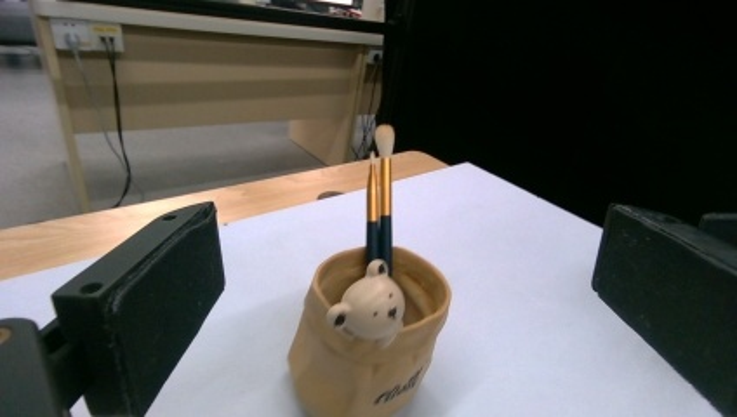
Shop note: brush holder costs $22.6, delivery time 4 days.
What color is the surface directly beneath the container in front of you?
White
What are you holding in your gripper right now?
Nothing
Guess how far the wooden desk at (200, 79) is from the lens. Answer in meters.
1.41
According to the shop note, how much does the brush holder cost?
$22.6
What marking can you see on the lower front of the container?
Dark, script-like lettering
